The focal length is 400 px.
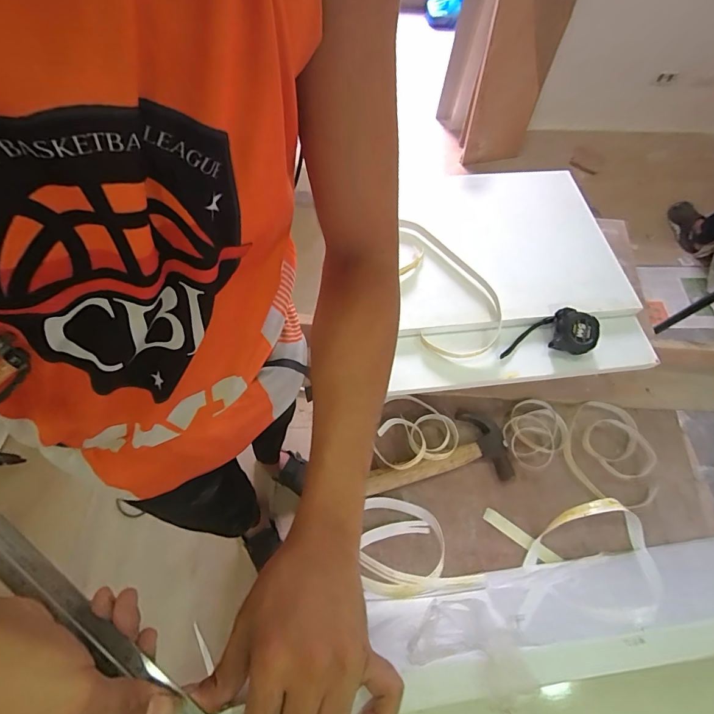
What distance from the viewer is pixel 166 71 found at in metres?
0.179

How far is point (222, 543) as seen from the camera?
1302mm

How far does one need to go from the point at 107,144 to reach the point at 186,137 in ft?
0.120

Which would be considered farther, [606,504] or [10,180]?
[606,504]

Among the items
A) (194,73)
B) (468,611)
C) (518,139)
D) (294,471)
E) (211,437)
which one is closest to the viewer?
(194,73)

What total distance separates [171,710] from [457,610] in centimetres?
20.0

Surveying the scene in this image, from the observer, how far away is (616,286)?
27.78 inches

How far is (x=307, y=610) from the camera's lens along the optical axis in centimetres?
25.9

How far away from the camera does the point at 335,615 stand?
265 mm

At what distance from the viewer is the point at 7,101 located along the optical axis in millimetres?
150

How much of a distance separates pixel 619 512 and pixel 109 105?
2.612ft

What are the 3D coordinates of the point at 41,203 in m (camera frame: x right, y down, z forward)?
(-0.155, -0.075, 0.193)

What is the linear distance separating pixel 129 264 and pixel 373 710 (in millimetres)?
309

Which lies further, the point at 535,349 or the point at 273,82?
the point at 535,349

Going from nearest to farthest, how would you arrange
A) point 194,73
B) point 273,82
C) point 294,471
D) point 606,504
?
point 194,73
point 273,82
point 606,504
point 294,471

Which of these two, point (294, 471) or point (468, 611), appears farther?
point (294, 471)

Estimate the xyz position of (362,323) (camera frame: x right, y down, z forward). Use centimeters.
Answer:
(0.5, -3.1, 36.1)

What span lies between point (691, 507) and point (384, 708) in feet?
2.170

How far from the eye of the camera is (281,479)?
4.321ft

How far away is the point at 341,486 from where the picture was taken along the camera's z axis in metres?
0.318

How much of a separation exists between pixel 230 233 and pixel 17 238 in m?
0.108

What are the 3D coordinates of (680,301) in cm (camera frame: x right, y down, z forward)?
(139.1, -23.6, 169.8)

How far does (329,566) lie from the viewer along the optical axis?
285 mm
